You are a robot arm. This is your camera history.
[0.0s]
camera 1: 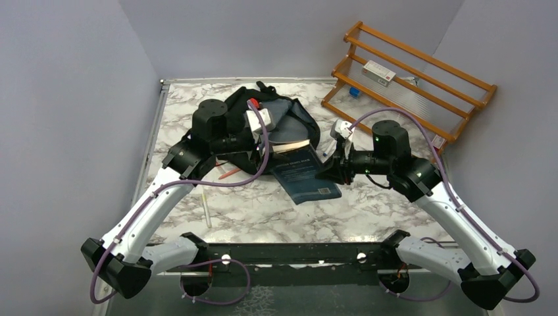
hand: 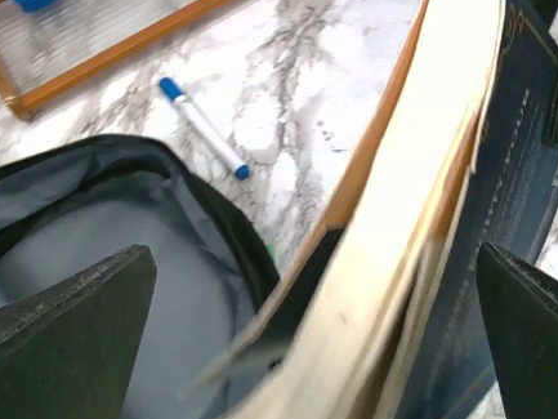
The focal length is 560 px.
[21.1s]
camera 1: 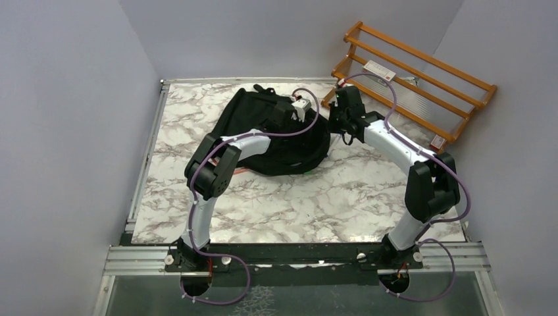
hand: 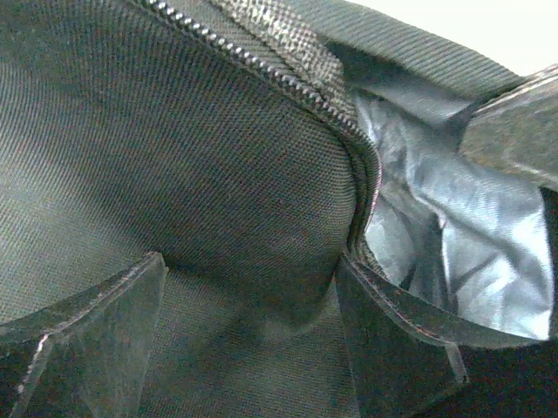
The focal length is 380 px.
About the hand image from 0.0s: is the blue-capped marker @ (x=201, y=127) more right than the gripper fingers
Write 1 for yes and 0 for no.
0
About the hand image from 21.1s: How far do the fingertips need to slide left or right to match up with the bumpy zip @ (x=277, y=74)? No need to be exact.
1 cm right or so.
